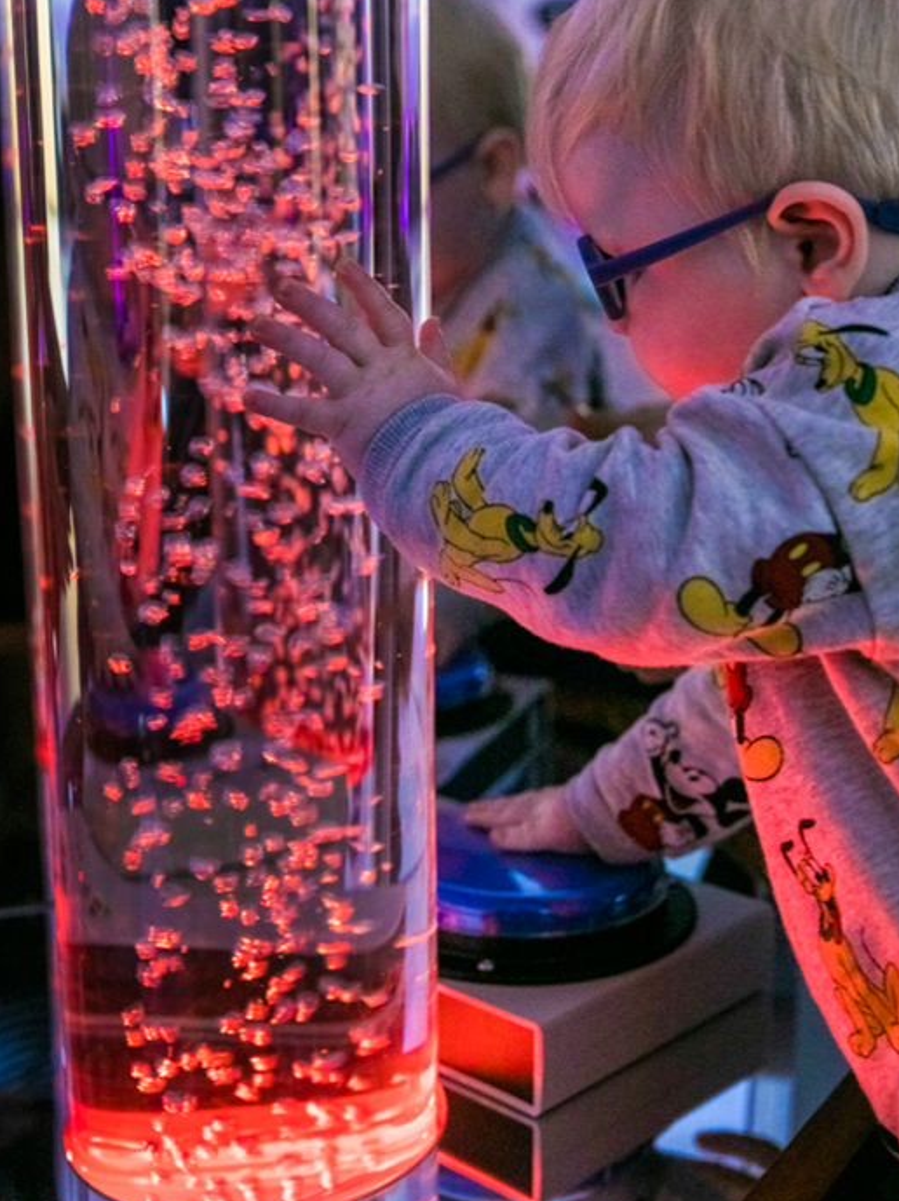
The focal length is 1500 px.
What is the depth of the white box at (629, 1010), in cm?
66.0
